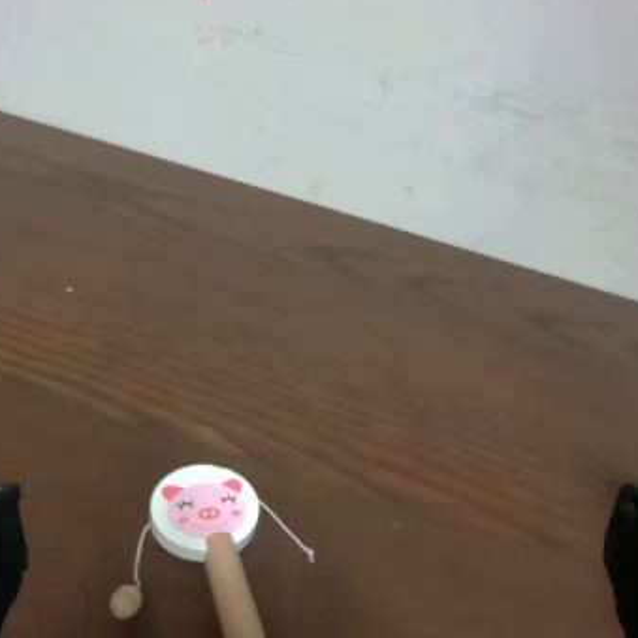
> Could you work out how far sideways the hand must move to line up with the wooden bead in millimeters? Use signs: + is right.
-71
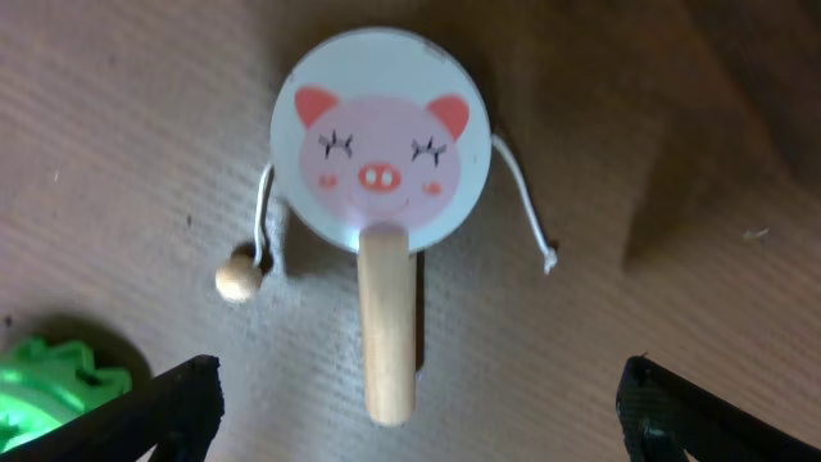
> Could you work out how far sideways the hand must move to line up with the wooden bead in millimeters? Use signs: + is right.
-46
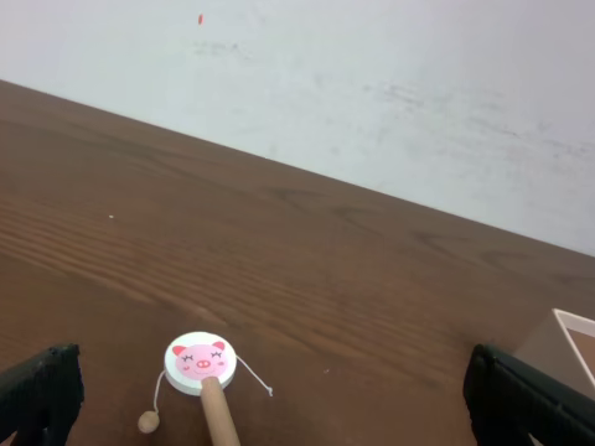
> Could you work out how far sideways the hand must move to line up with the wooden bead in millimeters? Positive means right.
-71
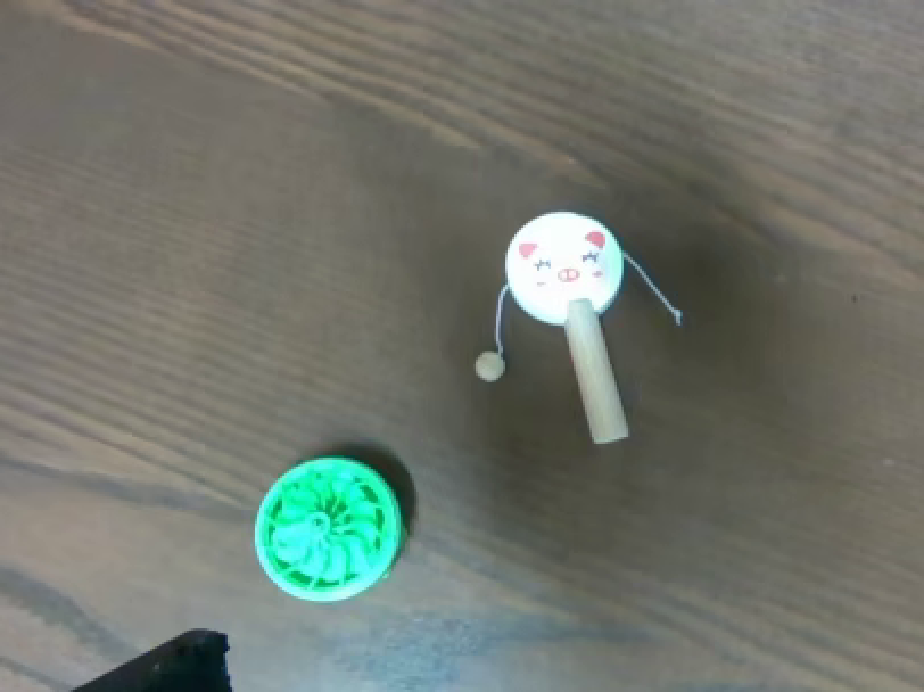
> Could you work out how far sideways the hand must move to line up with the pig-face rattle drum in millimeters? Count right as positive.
-4
